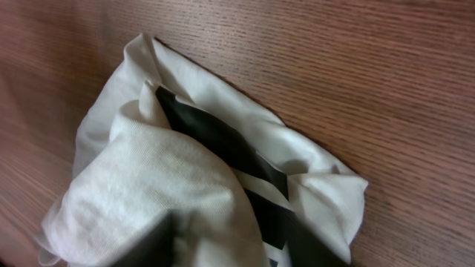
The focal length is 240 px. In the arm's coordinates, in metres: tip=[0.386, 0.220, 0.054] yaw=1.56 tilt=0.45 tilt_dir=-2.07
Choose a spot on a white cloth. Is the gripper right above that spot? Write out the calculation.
White cloth: pixel (147, 173)
Spot straight below the gripper: (234, 221)
Offset right in the picture ~ -0.033 m
Offset up in the picture ~ 0.018 m
Picture right, in the arm's axes = (cos(yaw), sin(yaw)) = (cos(1.56), sin(1.56)) = (0.011, 1.000)
Picture up, in the arm's axes = (-sin(yaw), cos(yaw)) = (-1.000, 0.011)
Move = offset right * picture right + offset up * picture up = -0.033 * (0.011, 1.000) + 0.018 * (-1.000, 0.011) = (-0.018, -0.033) m
Target = tip + move = (0.386, 0.220) + (-0.018, -0.033) = (0.368, 0.187) m
Length of the move = sqrt((-0.018)**2 + (-0.033)**2) = 0.038 m
Lined up (within 0.02 m)? 0.038 >= 0.02, so no
